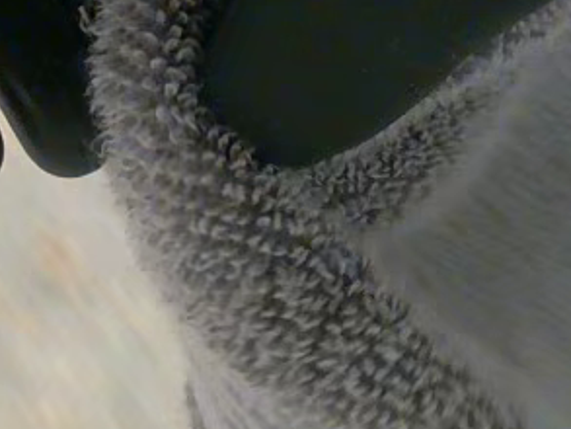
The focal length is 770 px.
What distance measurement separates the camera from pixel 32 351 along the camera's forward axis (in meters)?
0.593

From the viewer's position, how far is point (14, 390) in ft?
1.931

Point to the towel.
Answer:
[468,355]

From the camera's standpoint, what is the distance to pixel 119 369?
62.5cm

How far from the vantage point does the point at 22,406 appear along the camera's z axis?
0.592 m
